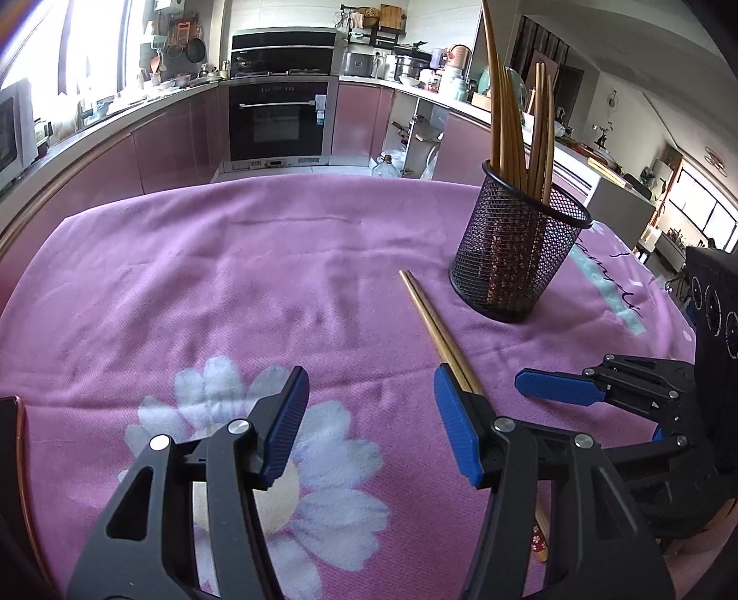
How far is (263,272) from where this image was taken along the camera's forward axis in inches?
7.72

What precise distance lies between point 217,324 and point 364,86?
2.264 meters

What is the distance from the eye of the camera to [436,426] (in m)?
0.138

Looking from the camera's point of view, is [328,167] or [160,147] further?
[328,167]

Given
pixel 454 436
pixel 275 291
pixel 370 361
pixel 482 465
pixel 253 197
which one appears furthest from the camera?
pixel 253 197

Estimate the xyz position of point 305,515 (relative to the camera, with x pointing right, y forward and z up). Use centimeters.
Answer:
(-2.9, 9.6, -9.6)

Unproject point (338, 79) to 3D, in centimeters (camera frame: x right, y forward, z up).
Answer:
(-24.1, 163.6, 162.2)

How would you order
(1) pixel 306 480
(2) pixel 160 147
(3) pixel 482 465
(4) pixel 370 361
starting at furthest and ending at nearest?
(2) pixel 160 147 > (4) pixel 370 361 > (1) pixel 306 480 > (3) pixel 482 465

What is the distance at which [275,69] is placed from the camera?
5.420 ft

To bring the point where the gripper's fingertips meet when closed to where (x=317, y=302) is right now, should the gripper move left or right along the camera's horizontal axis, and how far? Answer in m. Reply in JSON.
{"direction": "left", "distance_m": 0.035}

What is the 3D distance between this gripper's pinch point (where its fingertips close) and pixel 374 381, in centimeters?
2.4

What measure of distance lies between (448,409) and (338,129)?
2.342m

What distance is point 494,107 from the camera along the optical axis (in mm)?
173

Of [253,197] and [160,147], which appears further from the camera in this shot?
[160,147]

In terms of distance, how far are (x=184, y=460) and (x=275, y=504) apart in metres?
0.058

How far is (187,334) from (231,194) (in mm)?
167

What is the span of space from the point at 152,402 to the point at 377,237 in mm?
215

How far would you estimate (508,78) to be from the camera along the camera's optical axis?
0.169 metres

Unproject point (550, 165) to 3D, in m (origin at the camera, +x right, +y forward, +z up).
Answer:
(0.145, 0.178, 0.107)

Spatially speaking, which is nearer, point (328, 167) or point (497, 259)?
point (497, 259)

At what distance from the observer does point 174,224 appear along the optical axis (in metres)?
0.218

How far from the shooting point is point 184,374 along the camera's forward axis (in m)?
0.131

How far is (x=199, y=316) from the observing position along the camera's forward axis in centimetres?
15.9

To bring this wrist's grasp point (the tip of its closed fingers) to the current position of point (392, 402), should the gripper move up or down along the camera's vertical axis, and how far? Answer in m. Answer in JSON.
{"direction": "down", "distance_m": 0.021}

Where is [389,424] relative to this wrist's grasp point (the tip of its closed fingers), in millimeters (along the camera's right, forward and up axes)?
(10, 5, -30)

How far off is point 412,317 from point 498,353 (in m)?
0.065

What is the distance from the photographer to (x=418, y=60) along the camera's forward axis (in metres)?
1.407
